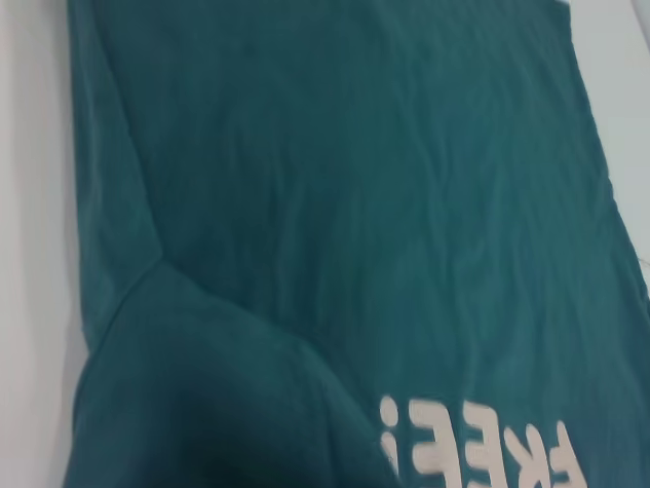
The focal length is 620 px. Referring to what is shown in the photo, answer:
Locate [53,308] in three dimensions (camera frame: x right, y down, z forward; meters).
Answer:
(-0.094, 0.023, 0.218)

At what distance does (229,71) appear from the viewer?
1.037 ft

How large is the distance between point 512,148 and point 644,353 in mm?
191

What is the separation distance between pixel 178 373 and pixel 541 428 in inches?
9.58

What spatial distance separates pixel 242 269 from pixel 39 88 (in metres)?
0.11

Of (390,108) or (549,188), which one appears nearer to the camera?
(390,108)

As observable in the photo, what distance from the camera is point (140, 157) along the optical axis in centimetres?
26.1

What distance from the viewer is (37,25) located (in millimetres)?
256

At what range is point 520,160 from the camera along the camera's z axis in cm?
48.7

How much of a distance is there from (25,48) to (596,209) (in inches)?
18.09

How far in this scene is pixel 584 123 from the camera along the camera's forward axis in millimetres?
594

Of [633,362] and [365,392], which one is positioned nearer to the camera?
[365,392]

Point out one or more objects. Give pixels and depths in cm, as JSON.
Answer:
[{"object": "lettering", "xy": [489, 461], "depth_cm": 33.1}, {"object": "shirt", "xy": [355, 203], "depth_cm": 34.1}]

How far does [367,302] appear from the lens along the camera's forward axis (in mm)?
317

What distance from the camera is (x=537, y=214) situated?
473 mm

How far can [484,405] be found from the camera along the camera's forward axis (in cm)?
34.6

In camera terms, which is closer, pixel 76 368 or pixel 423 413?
pixel 76 368

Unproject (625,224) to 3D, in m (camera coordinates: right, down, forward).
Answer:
(0.274, -0.018, 0.580)
